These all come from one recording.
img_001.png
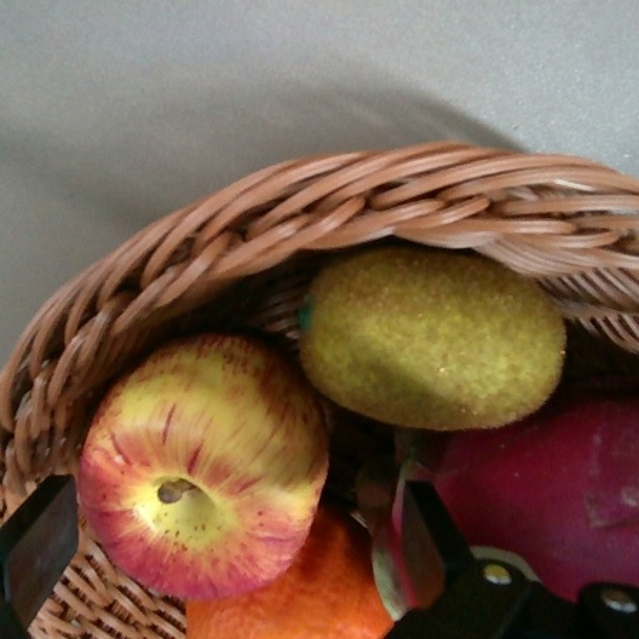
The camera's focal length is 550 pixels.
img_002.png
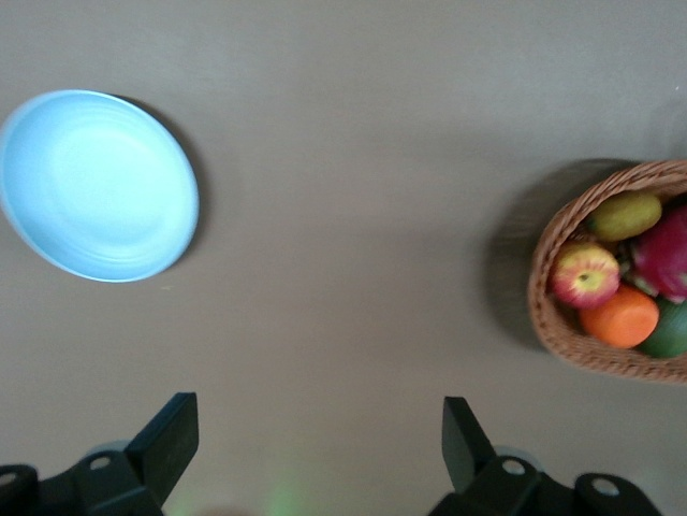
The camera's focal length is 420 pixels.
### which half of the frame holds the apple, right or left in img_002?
right

